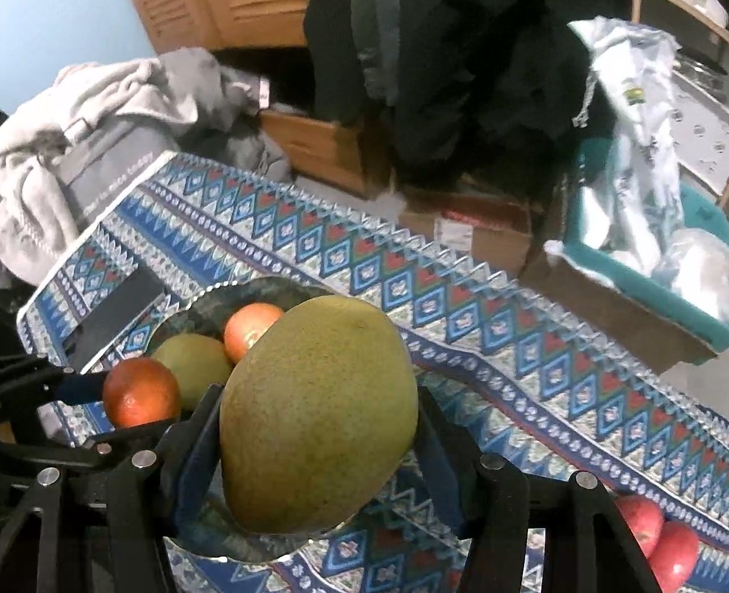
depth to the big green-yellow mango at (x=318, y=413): 3.1 inches
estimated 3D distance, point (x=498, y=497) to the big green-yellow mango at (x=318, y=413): 1.8 inches
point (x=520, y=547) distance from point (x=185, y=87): 30.7 inches
